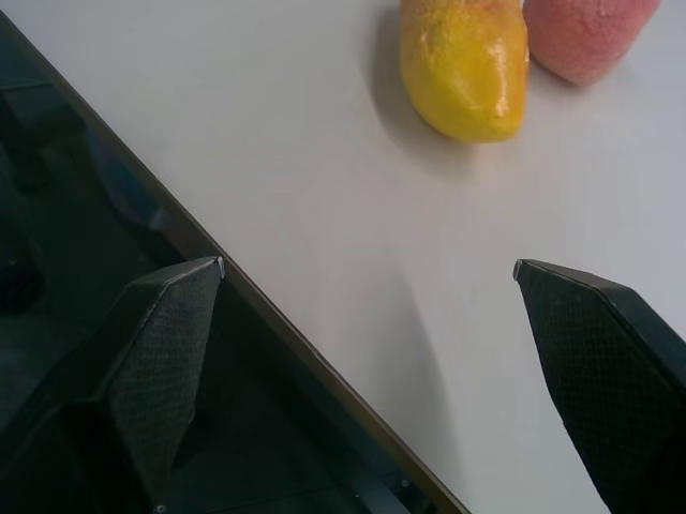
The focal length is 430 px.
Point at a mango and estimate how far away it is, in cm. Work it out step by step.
Pixel: (463, 47)
Opposite edges: (401, 71), (526, 71)
Size in pixels = 526 - 401 = 125 px
Actual size ≈ 4.8 cm
Depth = focal length × actual size / size in pixels = 430 × 4.8 / 125 = 16.5 cm
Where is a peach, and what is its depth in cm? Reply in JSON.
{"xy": [580, 38], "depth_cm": 19.7}
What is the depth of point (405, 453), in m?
0.12
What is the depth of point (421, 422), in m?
0.12
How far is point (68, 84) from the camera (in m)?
0.16
